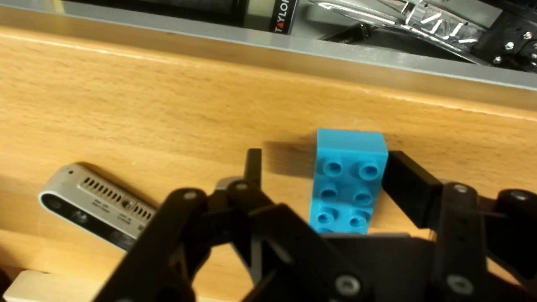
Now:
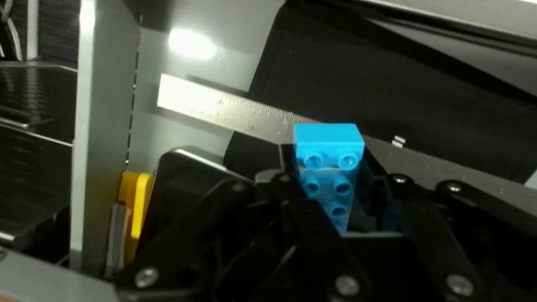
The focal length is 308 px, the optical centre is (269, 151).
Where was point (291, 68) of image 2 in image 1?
out of view
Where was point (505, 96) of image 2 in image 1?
out of view
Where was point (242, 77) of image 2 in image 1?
out of view
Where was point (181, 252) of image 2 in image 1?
on the gripper
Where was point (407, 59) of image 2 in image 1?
out of view
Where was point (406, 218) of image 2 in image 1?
on the gripper
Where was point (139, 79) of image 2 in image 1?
out of view
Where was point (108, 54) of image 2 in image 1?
out of view
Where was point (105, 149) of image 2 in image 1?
out of view
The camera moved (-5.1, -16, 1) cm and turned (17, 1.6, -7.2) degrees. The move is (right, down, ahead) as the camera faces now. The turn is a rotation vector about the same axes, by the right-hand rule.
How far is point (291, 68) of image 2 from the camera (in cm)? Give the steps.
Same point in image 1: out of view, so can't triangulate
Depth by eye: about 24.8 cm
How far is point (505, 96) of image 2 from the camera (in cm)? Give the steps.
Same point in image 1: out of view, so can't triangulate
Depth by eye: about 23.2 cm
